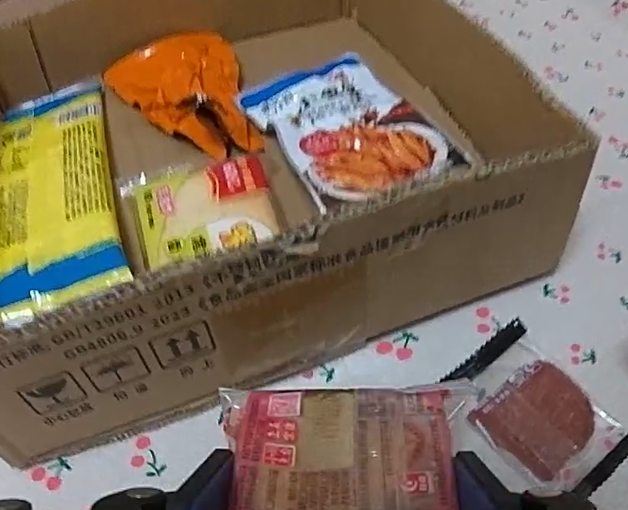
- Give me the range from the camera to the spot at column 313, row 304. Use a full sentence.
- Relative to the camera, the spot at column 313, row 304 sits at a depth of 21.1 centimetres.
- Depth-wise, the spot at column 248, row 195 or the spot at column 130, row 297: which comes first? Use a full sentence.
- Measured from the camera, the closer of the spot at column 248, row 195 and the spot at column 130, row 297 is the spot at column 130, row 297.
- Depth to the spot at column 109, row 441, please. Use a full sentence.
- The distance from the camera to the spot at column 109, row 441 is 22.6 centimetres.
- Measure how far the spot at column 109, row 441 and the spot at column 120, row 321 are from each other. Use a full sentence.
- The distance of the spot at column 109, row 441 from the spot at column 120, row 321 is about 7.5 centimetres.
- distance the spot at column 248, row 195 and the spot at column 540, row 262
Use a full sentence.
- The spot at column 248, row 195 and the spot at column 540, row 262 sit about 12.7 centimetres from each other.
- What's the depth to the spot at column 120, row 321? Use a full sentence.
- The estimated depth of the spot at column 120, row 321 from the camera is 17.9 centimetres.
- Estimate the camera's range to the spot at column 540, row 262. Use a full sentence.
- The spot at column 540, row 262 sits 25.3 centimetres from the camera.
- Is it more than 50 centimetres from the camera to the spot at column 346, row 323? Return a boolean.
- False
